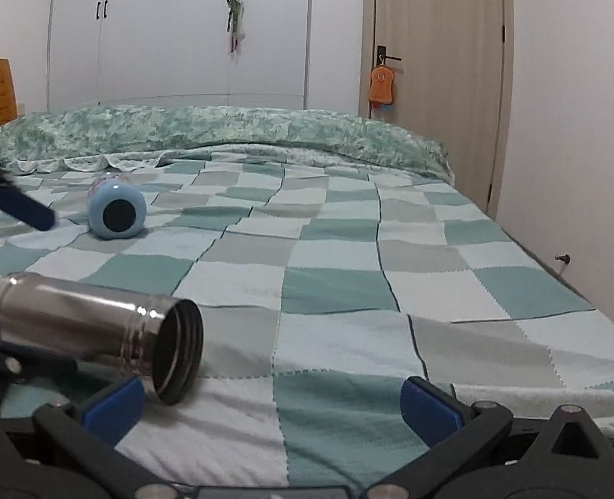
What's the distance from my viewpoint to the steel cup located at (92,327)?
7.3 inches
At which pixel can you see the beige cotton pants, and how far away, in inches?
beige cotton pants not found
Between the surface at (515,200) and the surface at (292,21), how far is it?
64.1 inches
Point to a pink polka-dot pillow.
pink polka-dot pillow not visible
